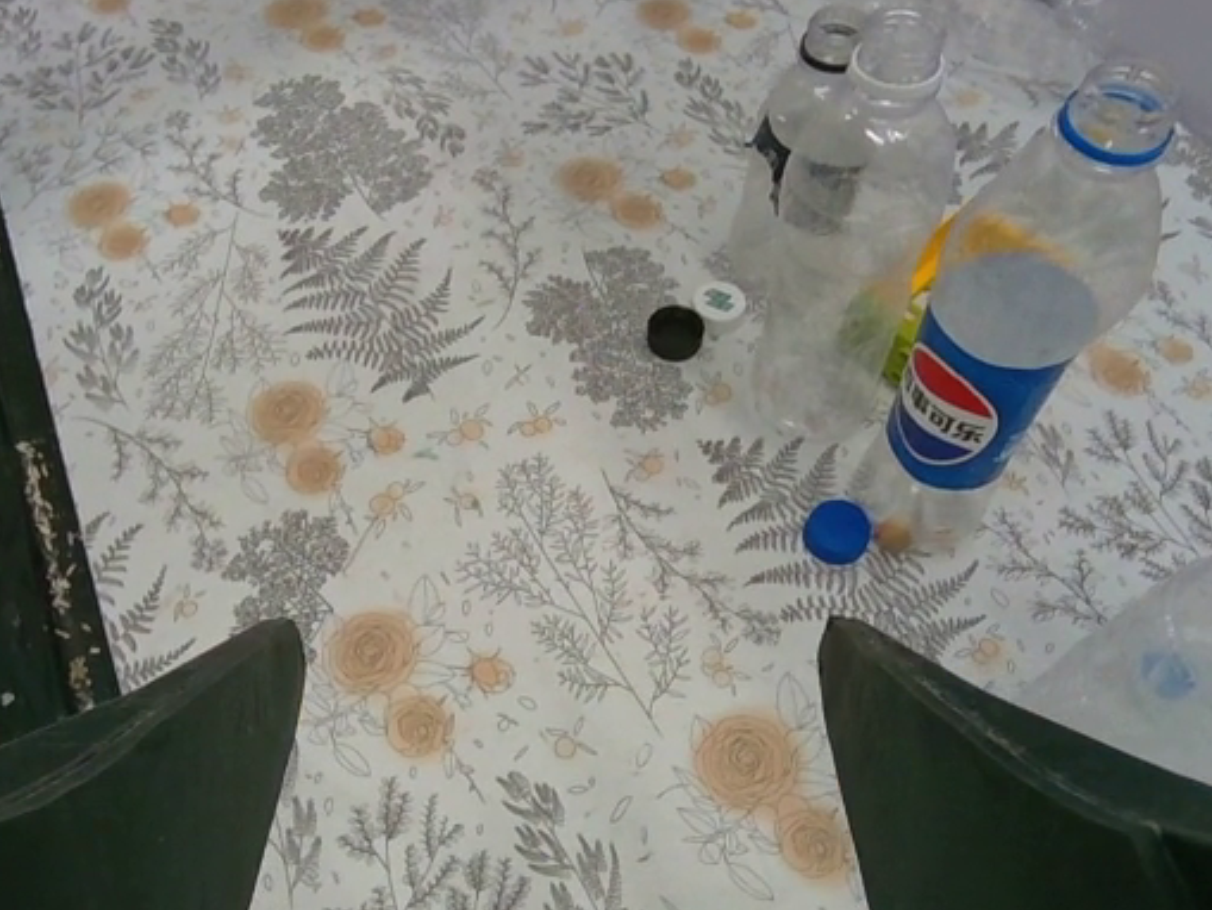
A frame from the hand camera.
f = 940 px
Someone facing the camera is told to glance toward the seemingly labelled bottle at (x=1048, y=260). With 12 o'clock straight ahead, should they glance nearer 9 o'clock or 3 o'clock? 9 o'clock
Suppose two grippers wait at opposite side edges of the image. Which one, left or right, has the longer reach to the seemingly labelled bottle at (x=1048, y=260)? left
